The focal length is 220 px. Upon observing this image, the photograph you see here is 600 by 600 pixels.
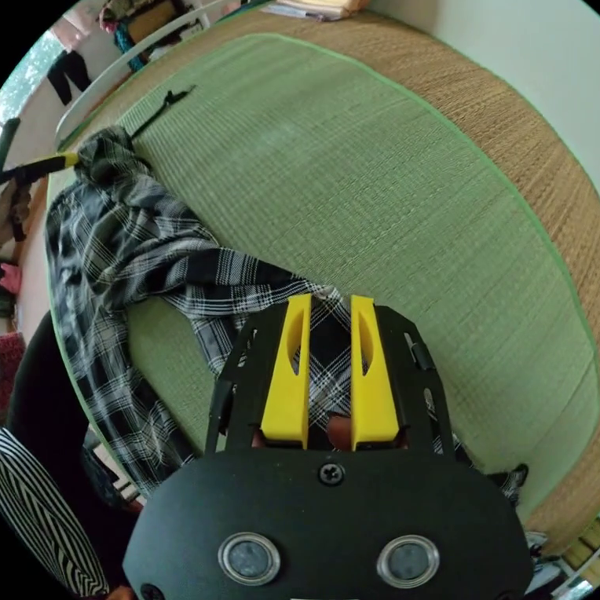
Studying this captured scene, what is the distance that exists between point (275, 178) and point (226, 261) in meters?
0.102

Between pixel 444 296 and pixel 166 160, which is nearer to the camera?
pixel 444 296

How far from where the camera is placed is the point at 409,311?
0.186 meters

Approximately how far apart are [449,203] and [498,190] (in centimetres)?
8.2

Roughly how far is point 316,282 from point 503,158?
301mm

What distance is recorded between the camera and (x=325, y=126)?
0.690 ft

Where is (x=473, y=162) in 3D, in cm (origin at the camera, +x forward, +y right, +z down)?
(17.9, 20.0, -16.8)

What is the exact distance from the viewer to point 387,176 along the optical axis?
0.196 meters

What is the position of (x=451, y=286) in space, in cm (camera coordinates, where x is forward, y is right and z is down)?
(17.9, 14.5, -1.4)

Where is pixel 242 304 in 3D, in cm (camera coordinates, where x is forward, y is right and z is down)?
(20.4, -5.4, 0.4)

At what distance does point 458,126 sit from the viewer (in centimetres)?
18.4

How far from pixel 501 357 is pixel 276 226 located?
276 mm

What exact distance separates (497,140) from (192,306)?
0.433 metres

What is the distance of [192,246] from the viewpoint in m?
0.210

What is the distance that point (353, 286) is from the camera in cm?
19.7

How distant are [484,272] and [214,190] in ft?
1.015

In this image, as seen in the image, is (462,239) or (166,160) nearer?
(462,239)

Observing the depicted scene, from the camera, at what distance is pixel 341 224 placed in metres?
0.202

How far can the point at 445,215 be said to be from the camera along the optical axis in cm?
18.3

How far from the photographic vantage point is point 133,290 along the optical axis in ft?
0.735
